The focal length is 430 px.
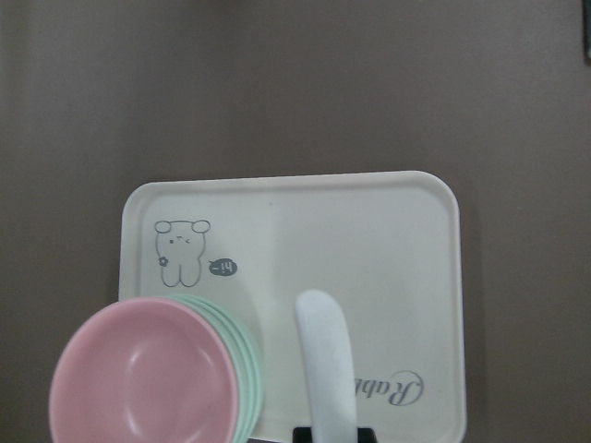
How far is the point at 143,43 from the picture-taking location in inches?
17.44

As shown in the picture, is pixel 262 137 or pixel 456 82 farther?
pixel 262 137

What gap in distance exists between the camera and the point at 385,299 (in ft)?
1.135

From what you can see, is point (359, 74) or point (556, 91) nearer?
point (556, 91)

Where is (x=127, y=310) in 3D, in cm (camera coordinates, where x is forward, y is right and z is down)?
(30.6, -12.1, 6.5)

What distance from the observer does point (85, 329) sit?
0.992 ft

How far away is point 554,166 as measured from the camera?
321 mm

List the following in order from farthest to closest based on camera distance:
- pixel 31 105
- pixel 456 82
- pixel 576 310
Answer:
pixel 31 105, pixel 456 82, pixel 576 310

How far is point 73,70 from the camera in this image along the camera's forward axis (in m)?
0.467

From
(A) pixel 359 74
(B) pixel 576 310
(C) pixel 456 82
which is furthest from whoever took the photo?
(A) pixel 359 74

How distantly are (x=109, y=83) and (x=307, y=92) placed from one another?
8.65 inches

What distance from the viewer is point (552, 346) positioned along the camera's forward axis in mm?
310

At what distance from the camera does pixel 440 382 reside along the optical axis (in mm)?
328

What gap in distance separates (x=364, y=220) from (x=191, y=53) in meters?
0.240

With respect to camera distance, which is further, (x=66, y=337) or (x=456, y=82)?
(x=66, y=337)

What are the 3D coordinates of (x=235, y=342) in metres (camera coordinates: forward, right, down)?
(0.304, -0.043, 0.087)

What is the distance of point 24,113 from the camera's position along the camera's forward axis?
1.584 feet

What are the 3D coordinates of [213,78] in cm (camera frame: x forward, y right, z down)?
(41.4, -8.0, -13.7)

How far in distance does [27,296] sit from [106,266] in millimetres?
107

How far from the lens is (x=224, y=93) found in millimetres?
409

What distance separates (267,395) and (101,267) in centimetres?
21.1

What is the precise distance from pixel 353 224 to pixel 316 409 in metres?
0.235

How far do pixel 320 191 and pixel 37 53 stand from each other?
376mm
